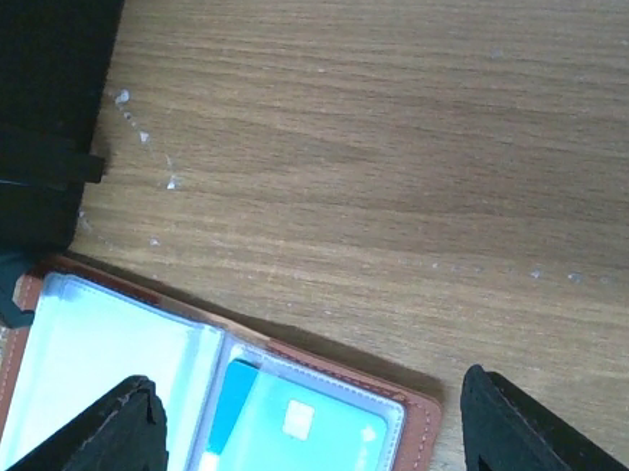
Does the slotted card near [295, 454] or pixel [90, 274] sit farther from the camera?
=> pixel [90, 274]
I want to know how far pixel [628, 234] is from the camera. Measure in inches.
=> 6.3 in
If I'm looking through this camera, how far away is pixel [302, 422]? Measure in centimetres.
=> 17.5 cm
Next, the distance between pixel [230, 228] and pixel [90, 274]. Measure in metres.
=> 0.058 m
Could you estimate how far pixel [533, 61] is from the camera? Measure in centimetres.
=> 16.8 cm
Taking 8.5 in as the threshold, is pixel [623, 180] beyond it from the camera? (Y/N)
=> N
